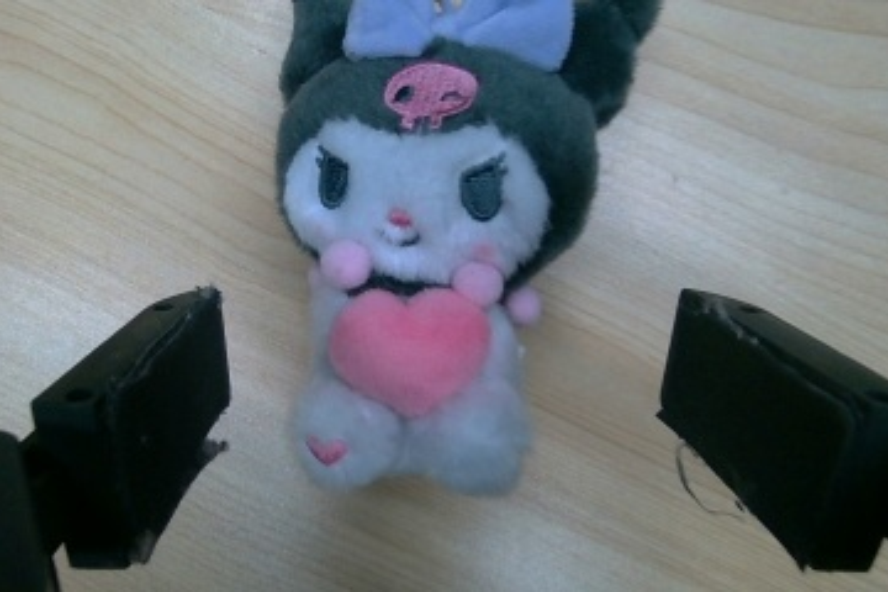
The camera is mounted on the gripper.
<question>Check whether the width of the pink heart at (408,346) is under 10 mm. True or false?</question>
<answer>False.</answer>
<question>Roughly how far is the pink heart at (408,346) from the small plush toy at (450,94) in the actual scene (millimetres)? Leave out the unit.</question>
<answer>51</answer>
